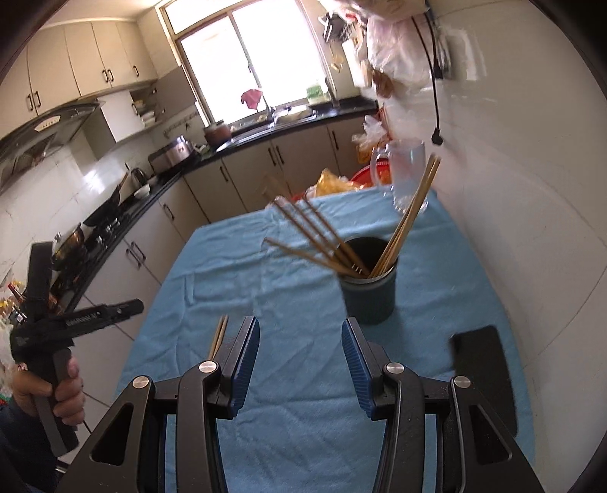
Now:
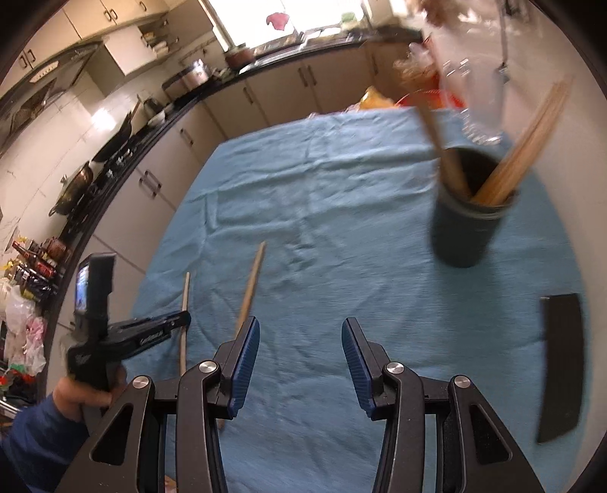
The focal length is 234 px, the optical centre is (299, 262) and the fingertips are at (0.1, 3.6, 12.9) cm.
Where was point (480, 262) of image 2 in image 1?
[389, 318]
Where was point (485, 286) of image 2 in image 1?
[393, 336]
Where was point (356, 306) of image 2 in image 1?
[289, 358]
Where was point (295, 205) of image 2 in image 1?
[251, 287]
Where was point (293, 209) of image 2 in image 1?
[249, 289]
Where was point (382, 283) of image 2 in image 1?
[308, 342]
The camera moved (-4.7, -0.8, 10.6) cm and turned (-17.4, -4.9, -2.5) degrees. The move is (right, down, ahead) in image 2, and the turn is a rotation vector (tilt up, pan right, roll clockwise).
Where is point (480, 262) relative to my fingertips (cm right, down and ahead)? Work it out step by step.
Match in image 1: (389, 318)
Lens distortion: too large to triangulate
Depth by eye: about 19.8 cm
Right of the camera: about 19.9 cm
Down from the camera: about 0.0 cm
Offset = (right, down, depth) - fingertips = (19.9, 0.0, 19.8) - (0.1, 3.6, 12.9) = (19.8, -3.6, 6.9) cm
Between the fingers? no
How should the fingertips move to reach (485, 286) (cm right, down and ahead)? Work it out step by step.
Match in image 1: (393, 336)
Lens distortion: too large to triangulate
Depth by eye: about 18.5 cm
Right of the camera: about 19.4 cm
Down from the camera: about 2.5 cm
Offset = (right, down, depth) - fingertips = (19.4, 2.5, 18.5) - (0.1, 3.6, 12.9) = (19.3, -1.1, 5.6) cm
Between the fingers? no
